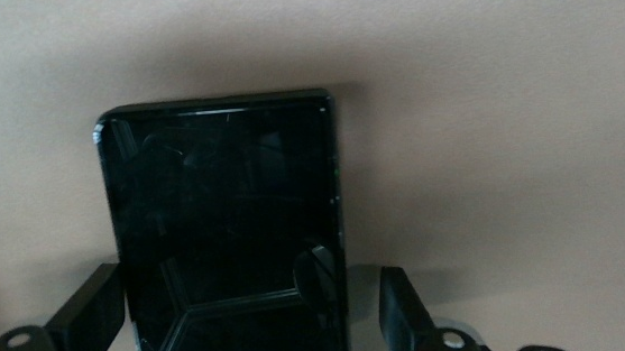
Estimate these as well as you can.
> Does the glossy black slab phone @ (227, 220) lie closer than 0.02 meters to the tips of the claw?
no
